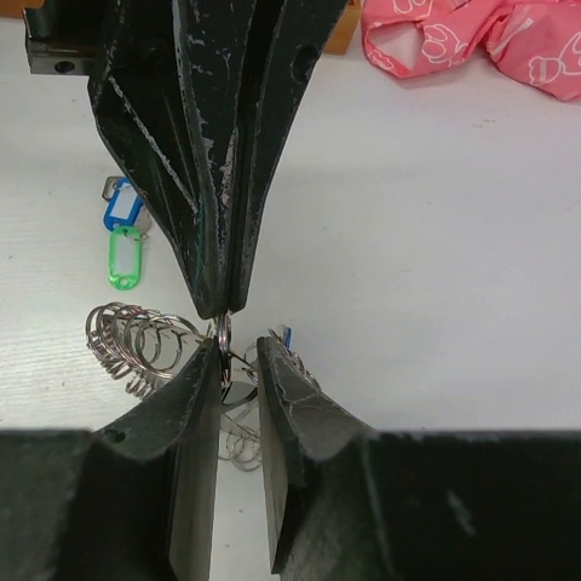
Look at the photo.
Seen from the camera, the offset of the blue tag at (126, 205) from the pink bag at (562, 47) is 38.6 centimetres left, 16.4 centimetres down and 8.7 centimetres back.
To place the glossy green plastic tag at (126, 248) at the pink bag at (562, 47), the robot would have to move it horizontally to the right in the image.
